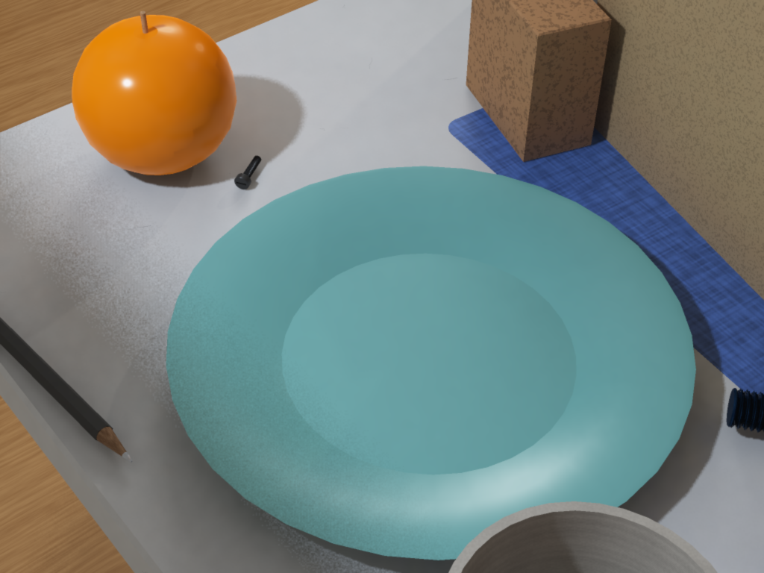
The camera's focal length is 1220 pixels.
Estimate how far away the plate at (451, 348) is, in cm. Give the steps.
Actual size: about 20.9 cm
Edges: (187, 433), (666, 280)
Size in pixels = sqrt((666 - 187)^2 + (433 - 280)^2) = 503 px
Depth = focal length * actual size / size in pixels = 1220 * 20.9 / 503 = 50.7 cm
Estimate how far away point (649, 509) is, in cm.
45.6
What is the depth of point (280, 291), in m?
0.523
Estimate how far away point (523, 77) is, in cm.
57.2
